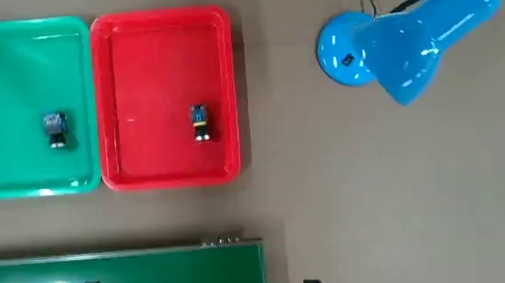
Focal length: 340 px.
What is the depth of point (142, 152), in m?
0.666
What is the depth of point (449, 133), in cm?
65.7
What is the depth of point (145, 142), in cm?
66.6
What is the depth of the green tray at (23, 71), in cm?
64.1
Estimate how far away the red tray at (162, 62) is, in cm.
62.7
